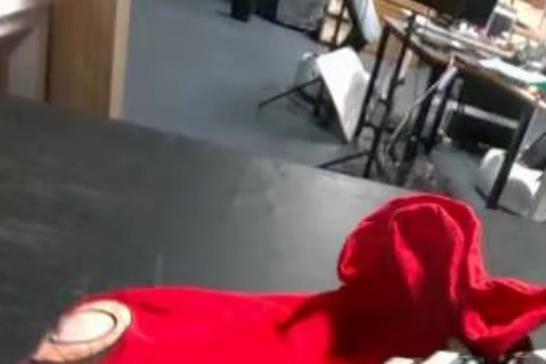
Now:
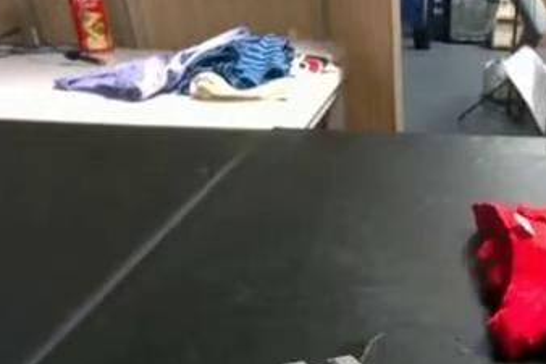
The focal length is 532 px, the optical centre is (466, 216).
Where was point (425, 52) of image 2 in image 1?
[242, 24]
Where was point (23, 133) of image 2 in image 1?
out of view
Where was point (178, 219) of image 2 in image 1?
out of view
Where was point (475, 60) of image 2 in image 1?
[295, 48]
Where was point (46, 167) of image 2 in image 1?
out of view
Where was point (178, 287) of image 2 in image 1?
out of view
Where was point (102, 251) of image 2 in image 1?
out of view
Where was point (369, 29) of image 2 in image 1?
out of view
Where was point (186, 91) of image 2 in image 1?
out of view
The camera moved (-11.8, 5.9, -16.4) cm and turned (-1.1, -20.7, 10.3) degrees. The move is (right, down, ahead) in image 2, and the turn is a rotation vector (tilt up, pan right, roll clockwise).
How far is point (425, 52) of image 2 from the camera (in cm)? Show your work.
Same point in image 1: (242, 24)
Lens distortion: small
Corrected for the turn = (242, 24) rotated by (1.1, 20.7, -10.3) degrees = (416, 53)
Shift in x = 416 − 425 = -9 px, too small to triangulate
Depth ≈ 566.4 cm
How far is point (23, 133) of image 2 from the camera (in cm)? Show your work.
Same point in image 1: out of view, so can't triangulate
Depth ≈ 70.9 cm
